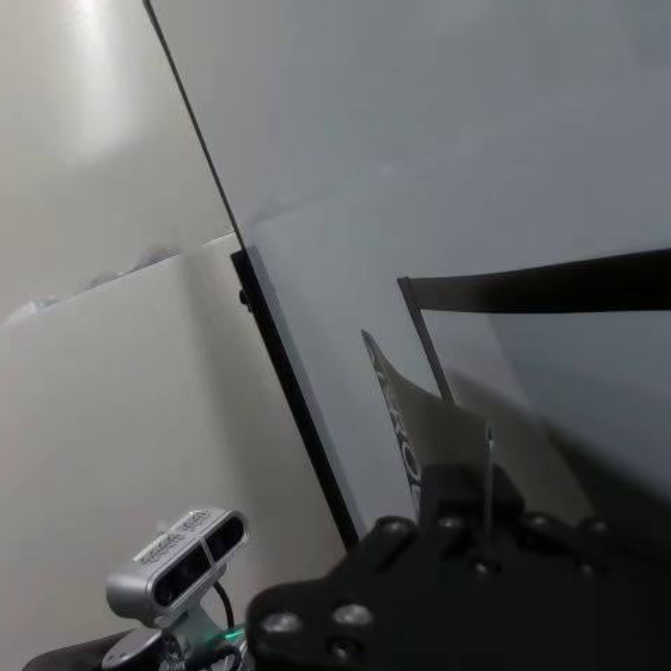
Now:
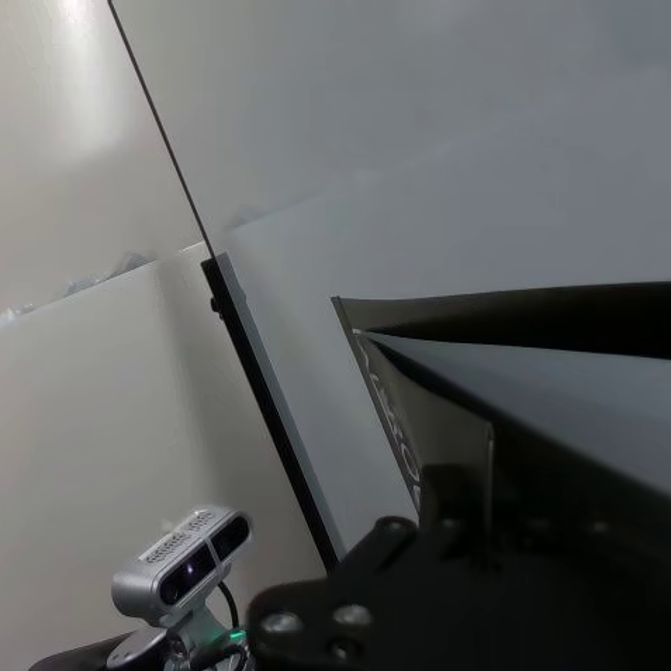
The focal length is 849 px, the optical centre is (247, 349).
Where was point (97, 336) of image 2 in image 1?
[121, 329]
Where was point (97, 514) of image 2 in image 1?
[122, 505]
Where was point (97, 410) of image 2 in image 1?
[122, 402]
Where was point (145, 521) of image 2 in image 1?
[169, 512]
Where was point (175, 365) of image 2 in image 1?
[199, 357]
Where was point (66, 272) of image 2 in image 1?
[89, 264]
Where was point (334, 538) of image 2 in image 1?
[361, 528]
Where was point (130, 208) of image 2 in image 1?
[152, 201]
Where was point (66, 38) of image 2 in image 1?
[88, 31]
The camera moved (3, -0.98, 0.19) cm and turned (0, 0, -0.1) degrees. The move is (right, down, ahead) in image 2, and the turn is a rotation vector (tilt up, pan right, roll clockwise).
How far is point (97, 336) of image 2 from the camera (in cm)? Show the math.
Same point in image 1: (121, 329)
Lens distortion: small
Corrected for the turn = (121, 329) rotated by (0, 0, 0.1) degrees = (121, 329)
Parallax in x = 121 − 97 = 24 px
Pixels from centre = 121 − 247 = -126 px
Depth = (focal length × move right − pixels from centre × move ahead) / parallax = (849 × 3 − (-126) × 0.19) / 24 = (2547 − (-23.94)) / 24 = 2570.94 / 24 = 107.1 cm
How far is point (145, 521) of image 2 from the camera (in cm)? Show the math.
Same point in image 1: (169, 512)
Lens distortion: small
Corrected for the turn = (169, 512) rotated by (0, 0, 0.1) degrees = (169, 512)
Parallax in x = 169 − 145 = 24 px
Pixels from centre = 169 − 247 = -78 px
Depth = (focal length × move right − pixels from centre × move ahead) / parallax = (849 × 3 − (-78) × 0.19) / 24 = (2547 − (-14.82)) / 24 = 2561.82 / 24 = 106.7 cm
